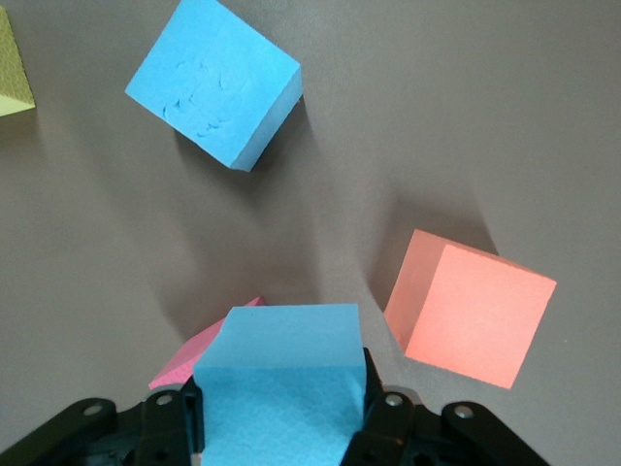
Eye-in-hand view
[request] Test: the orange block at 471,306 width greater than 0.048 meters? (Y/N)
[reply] Y
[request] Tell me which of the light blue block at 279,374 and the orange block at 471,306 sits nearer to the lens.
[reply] The light blue block, by the look of it.
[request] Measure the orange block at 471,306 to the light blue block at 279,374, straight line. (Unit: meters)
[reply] 0.113 meters
